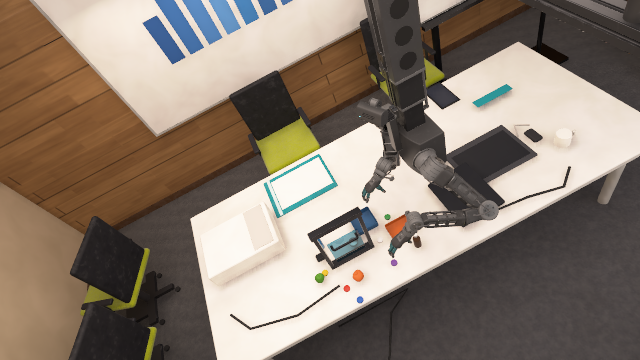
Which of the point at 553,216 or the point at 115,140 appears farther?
the point at 115,140

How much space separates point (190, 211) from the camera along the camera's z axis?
4152 millimetres

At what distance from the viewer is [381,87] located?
3.611m

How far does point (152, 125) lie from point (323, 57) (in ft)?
5.843

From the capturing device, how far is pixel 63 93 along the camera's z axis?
3169 millimetres

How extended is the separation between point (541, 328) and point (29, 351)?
12.078 feet

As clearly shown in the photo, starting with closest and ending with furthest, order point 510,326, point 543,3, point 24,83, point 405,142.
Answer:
point 543,3 → point 405,142 → point 510,326 → point 24,83

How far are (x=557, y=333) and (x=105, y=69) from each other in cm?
382.4

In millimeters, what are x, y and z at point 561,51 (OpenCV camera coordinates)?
(2444, -1301, 3864)

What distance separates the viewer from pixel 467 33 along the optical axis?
14.176 feet

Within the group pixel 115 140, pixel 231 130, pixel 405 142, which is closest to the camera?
pixel 405 142

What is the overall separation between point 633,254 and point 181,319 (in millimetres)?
3508

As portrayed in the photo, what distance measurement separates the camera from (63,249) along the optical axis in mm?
3789

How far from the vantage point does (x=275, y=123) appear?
360.0 centimetres

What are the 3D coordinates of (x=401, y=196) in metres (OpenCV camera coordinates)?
(0.542, 0.110, 2.541)

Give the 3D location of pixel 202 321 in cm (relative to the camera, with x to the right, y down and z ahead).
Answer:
(-101.4, 122.1, 329.5)

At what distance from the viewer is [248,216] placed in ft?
8.730

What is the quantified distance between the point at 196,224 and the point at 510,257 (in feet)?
7.813

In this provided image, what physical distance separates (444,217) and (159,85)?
8.888 feet

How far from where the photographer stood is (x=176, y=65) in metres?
3.294

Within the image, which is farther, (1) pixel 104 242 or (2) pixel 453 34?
(2) pixel 453 34

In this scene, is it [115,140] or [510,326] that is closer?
[510,326]

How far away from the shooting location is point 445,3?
3003mm
